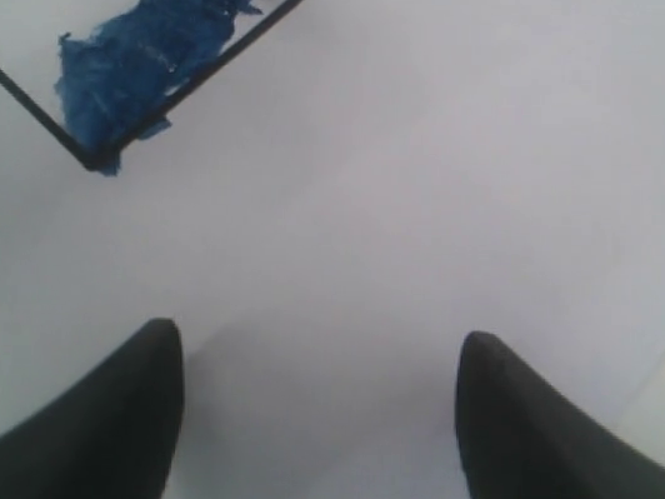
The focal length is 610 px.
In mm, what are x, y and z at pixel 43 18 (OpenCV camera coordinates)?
(-74, -60, 159)

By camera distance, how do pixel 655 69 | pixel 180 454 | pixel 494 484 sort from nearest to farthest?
pixel 494 484 < pixel 180 454 < pixel 655 69

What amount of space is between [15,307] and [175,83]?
0.065 meters

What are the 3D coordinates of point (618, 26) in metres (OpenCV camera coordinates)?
(0.077, -0.060, 0.168)

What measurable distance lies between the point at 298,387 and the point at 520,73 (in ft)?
0.325

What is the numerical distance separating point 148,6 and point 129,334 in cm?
8.4

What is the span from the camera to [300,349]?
140 millimetres

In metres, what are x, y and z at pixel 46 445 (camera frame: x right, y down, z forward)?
(-0.035, 0.024, 0.076)

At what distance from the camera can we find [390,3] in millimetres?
166

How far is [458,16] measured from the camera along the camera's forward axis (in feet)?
0.545

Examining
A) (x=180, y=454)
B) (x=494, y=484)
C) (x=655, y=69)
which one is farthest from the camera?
(x=655, y=69)

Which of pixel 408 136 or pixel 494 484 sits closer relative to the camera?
pixel 494 484

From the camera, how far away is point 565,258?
15.0cm

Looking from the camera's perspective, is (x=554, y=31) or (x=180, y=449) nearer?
(x=180, y=449)

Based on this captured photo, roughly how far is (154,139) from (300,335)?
0.060m

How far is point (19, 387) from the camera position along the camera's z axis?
0.135 m

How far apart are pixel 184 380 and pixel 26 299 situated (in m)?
0.044

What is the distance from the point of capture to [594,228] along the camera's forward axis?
0.152m

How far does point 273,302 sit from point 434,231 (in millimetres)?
42

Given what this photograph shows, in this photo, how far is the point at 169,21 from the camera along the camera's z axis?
15.8cm

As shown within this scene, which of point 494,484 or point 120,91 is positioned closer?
point 494,484

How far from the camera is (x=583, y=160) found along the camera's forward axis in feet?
0.514

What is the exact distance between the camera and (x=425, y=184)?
153 mm
